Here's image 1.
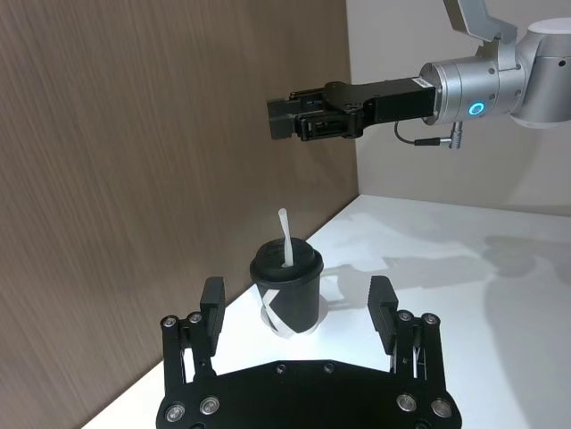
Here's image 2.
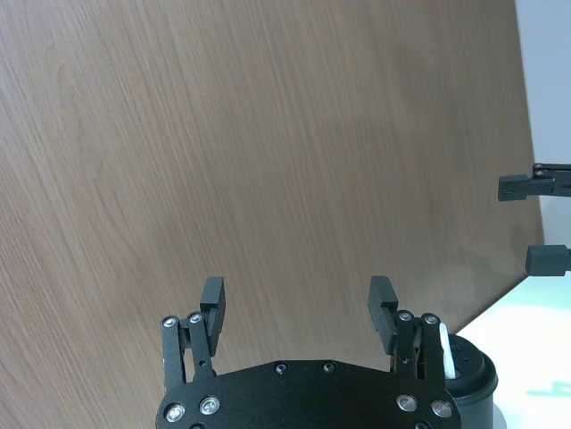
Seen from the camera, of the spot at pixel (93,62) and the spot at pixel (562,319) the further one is the spot at pixel (562,319).
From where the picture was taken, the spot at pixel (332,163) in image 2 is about 17 inches away.
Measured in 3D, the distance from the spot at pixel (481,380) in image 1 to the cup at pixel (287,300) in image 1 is 9 inches.
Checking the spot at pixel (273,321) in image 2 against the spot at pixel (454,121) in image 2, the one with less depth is the spot at pixel (273,321) in image 2.
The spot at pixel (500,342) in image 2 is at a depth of 20 inches.
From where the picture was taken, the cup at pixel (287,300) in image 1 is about 16 inches away.
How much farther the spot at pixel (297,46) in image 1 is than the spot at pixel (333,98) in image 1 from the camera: 11 inches.
